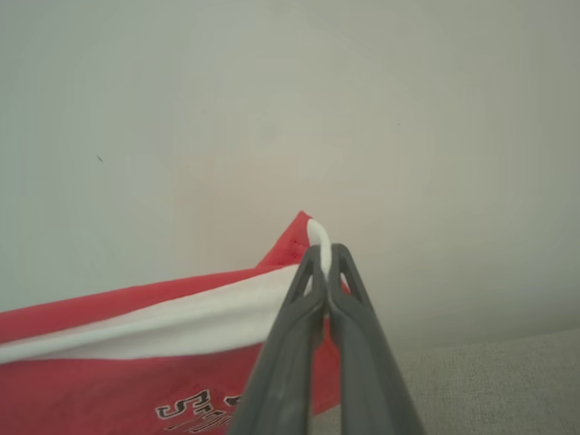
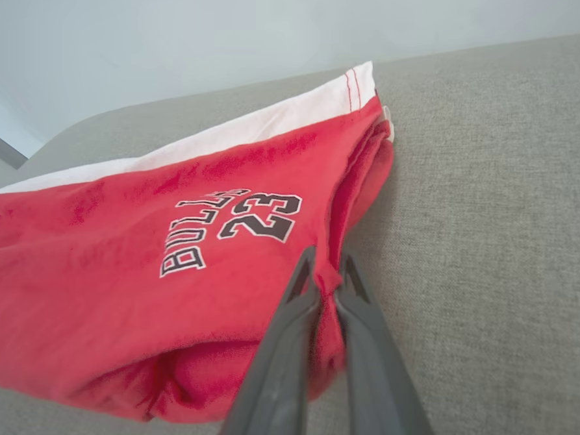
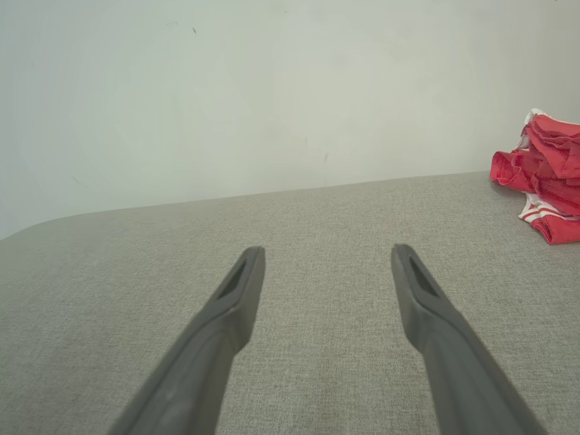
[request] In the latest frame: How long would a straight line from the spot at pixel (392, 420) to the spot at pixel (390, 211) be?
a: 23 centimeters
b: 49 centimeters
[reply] a: 23 centimeters
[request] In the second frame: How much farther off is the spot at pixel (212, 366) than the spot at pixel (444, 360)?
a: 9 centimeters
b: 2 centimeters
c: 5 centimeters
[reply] b: 2 centimeters
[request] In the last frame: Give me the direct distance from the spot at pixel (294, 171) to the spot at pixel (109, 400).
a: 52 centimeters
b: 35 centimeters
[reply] a: 52 centimeters
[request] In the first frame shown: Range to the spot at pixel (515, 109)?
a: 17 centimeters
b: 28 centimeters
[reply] b: 28 centimeters
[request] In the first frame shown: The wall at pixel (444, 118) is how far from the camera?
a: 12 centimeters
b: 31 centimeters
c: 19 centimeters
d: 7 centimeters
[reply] b: 31 centimeters
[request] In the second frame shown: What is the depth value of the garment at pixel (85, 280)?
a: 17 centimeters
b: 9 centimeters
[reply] a: 17 centimeters
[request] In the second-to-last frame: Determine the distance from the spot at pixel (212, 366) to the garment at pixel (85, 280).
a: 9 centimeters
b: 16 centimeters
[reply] a: 9 centimeters
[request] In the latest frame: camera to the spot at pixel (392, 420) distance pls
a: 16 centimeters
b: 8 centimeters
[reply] a: 16 centimeters
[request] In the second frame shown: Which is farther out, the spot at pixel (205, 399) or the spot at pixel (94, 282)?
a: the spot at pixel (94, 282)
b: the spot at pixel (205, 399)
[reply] a: the spot at pixel (94, 282)
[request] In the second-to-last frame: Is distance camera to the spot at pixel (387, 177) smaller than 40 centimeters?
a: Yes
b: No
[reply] a: Yes
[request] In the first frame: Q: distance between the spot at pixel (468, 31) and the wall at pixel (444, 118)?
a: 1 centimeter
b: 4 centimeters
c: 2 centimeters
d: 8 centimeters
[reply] d: 8 centimeters
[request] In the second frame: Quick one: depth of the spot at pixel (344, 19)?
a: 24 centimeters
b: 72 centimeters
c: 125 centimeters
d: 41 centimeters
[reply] d: 41 centimeters
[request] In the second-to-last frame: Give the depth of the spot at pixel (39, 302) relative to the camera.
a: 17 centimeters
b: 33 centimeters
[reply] a: 17 centimeters
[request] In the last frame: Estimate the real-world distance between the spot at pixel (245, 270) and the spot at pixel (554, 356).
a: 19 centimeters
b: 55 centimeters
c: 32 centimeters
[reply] a: 19 centimeters
